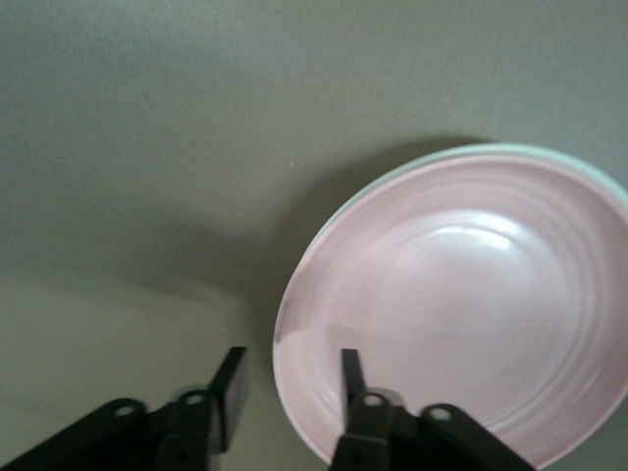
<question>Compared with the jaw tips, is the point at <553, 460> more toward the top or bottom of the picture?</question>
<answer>bottom</answer>
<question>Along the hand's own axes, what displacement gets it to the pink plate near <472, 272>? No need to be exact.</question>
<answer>0.09 meters to the right, 0.04 meters up, 0.04 meters forward</answer>
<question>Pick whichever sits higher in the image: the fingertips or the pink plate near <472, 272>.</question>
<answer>the pink plate near <472, 272></answer>
